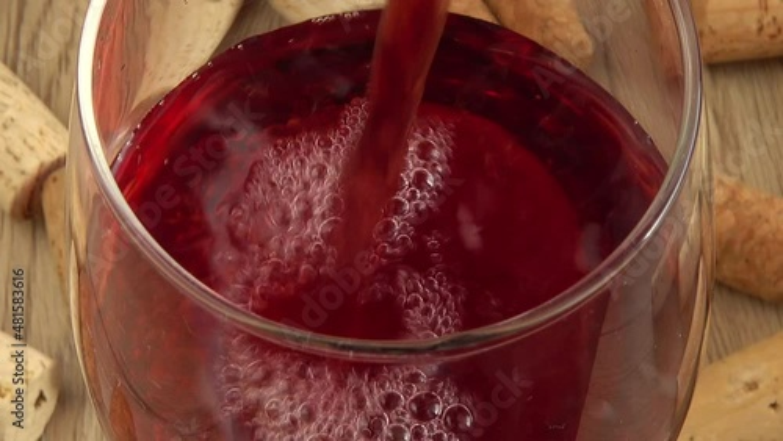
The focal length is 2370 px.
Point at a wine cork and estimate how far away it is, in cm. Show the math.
Location: (57, 219)
Edge pixels: (54, 172), (61, 291)
Size in the image = √((61 − 54)² + (291 − 172)²) = 119 px
Real size ≈ 2.2 cm
Distance from the camera = focal length × real size / size in the image = 2370 × 2.2 / 119 = 43.8 cm
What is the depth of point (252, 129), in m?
0.370
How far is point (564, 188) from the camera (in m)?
0.363
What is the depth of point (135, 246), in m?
0.317
